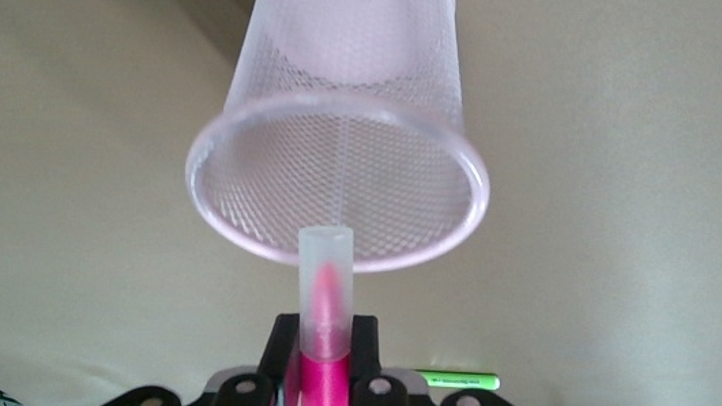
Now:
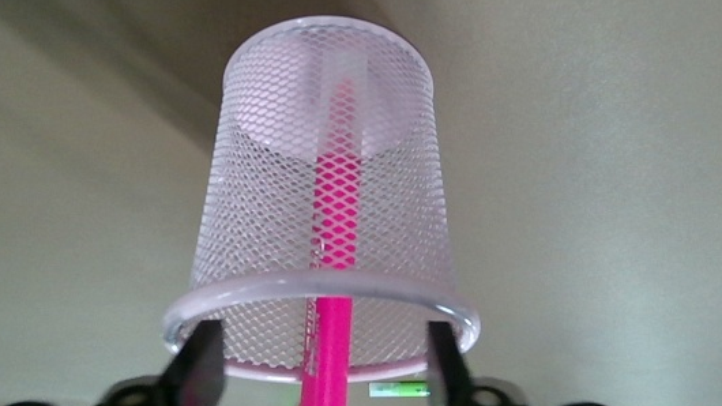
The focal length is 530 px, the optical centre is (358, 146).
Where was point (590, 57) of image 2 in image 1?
out of view
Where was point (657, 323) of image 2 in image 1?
[682, 311]
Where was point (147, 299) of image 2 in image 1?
[173, 246]
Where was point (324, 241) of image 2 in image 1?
moved
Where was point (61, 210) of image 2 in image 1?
[99, 134]
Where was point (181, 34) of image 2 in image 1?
out of view
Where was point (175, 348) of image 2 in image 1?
[198, 197]
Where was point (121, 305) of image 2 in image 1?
[148, 253]
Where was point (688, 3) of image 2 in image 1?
out of view
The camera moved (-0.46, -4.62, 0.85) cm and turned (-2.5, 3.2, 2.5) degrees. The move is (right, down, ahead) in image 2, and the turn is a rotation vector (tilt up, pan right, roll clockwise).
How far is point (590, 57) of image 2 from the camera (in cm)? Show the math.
Match in image 1: out of view, so can't triangulate
Depth by eye ≈ 19.4 cm
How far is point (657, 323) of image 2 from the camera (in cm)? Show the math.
Match in image 1: (682, 311)
Lens distortion: small
Without the rotation = (682, 311) rotated by (2.5, -3.2, -2.5) degrees = (645, 268)
Shift in y = 268 - 323 = -55 px
Pixels from centre = 268 - 146 = 122 px
Depth = (focal length · move down - pixels from centre · move ahead) / shift = (530 · (-4.62) - 122 · 0.85) / (-55) = (-2448.6 - 103.7) / (-55) = -2552.3 / (-55) = 46.4 cm
